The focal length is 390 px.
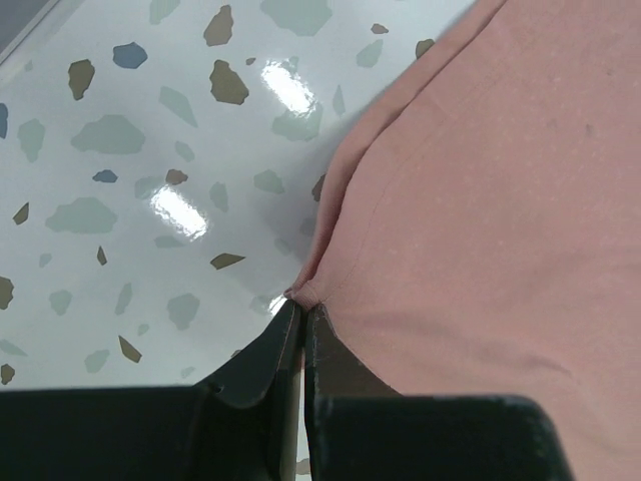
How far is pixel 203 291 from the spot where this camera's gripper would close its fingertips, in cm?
9.3

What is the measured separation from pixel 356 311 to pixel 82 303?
0.497 ft

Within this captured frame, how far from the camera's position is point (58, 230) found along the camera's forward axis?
0.202m

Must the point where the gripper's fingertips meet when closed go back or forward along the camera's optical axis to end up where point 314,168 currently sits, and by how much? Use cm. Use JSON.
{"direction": "forward", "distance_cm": 6.3}

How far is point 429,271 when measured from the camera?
0.231 m

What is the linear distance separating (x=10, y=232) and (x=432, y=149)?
22.8cm

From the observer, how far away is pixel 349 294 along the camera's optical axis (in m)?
0.225

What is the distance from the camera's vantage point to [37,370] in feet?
0.710

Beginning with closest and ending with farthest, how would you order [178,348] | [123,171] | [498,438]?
[498,438], [123,171], [178,348]

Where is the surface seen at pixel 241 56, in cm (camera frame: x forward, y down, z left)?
(19.5, -9.4, 4.3)

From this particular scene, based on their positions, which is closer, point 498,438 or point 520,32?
point 498,438

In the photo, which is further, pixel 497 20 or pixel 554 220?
pixel 554 220

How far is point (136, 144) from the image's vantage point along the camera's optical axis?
19.8cm

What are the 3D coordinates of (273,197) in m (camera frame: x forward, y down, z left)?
(0.212, -0.025, 0.029)

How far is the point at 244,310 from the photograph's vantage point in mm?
224

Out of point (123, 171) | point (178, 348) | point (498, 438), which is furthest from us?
point (178, 348)

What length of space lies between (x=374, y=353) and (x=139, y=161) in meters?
0.169

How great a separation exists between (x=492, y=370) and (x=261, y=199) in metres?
0.182

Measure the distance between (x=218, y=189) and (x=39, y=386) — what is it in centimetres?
15.2

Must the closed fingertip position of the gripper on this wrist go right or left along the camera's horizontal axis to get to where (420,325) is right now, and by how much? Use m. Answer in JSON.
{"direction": "right", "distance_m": 0.065}

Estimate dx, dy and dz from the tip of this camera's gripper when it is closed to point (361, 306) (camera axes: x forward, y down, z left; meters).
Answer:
(0.079, 0.012, -0.028)

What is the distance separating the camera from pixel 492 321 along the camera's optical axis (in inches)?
9.57

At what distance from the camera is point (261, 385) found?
7.3cm

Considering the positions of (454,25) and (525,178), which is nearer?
(454,25)

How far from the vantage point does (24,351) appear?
213mm

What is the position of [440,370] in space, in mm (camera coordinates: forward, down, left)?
(246, 80, -72)

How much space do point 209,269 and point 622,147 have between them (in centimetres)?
25.3
